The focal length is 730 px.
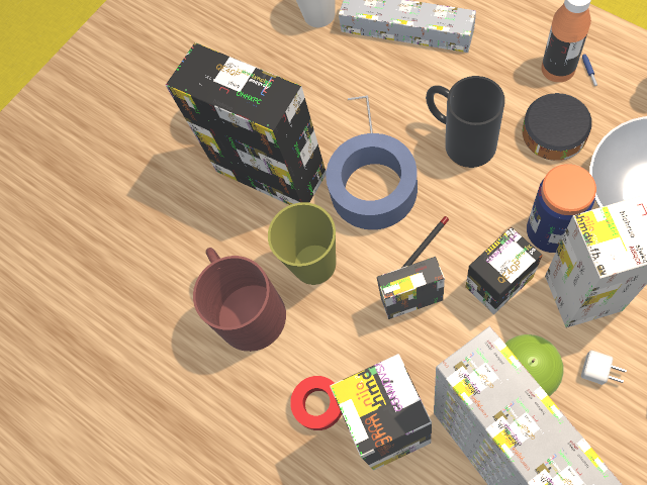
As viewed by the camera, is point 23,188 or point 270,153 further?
point 23,188

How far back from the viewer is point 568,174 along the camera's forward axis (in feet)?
2.609

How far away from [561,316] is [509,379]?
0.311m

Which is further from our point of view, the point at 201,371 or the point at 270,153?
the point at 201,371

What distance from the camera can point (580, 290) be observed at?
2.497ft

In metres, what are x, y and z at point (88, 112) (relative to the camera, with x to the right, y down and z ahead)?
(-0.337, -0.187, 1.067)

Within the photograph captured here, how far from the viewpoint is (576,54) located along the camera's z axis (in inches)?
36.60

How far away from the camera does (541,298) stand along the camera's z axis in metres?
0.880

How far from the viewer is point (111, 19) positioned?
1.124 metres

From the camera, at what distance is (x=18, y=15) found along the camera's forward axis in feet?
7.302

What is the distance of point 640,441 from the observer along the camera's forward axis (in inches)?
31.75

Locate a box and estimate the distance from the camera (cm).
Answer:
[605, 261], 69.4 cm

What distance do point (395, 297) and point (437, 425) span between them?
0.525 ft

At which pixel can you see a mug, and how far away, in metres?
[239, 301], 0.926 metres

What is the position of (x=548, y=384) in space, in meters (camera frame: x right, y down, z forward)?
(0.245, 0.155, 0.785)

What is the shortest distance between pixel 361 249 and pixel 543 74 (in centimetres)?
35.4

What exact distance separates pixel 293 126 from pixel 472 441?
38.3cm

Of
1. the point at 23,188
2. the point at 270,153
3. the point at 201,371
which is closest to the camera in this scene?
the point at 270,153

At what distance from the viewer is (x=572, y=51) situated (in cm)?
92.0
